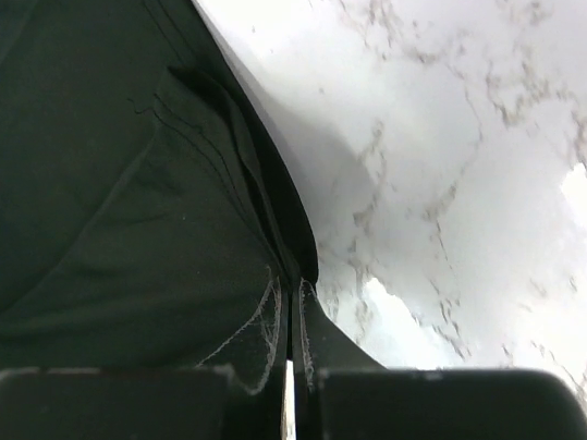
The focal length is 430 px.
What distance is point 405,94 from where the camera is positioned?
0.496ft

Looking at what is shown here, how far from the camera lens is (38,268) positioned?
25.7 cm

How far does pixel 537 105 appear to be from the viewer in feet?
0.438

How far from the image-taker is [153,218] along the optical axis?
21.1 centimetres

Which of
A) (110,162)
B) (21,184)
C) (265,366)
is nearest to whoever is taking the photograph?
(265,366)

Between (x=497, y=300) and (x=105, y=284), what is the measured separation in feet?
0.634

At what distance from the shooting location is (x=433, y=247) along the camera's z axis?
0.157 metres

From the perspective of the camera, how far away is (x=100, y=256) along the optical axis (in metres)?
0.230

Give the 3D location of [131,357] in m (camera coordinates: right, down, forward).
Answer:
(-0.089, 0.076, 0.231)

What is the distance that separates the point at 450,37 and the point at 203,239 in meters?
0.131

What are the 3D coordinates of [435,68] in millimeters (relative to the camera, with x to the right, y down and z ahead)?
(48, -52, 145)

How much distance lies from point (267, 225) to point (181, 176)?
0.051 meters

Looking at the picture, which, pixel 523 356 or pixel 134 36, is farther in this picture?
pixel 134 36

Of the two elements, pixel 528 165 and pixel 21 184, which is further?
pixel 21 184

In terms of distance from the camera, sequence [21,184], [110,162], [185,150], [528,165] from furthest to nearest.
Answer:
[21,184] → [110,162] → [185,150] → [528,165]

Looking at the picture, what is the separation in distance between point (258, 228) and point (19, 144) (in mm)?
163

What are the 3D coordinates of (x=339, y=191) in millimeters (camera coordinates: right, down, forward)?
(18, -11, 170)

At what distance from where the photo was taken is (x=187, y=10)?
18.5cm

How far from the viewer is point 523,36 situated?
0.132 meters

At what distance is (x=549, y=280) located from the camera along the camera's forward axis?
0.462ft

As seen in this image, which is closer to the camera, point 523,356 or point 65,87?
point 523,356

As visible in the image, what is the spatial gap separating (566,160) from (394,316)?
8.2 centimetres

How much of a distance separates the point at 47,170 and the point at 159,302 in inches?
3.99
